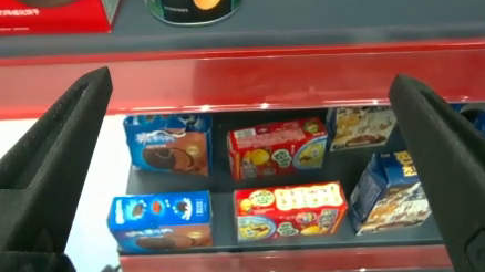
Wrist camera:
What is the maximum extent of the red wafer box seen at <301, 210>, in cm? A rough figure will do. Answer in JSON. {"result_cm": 15}
From this vantage point, how far off is the red wafer box seen at <301, 210>, in cm? A rough figure will do. Answer in JSON. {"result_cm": 48}
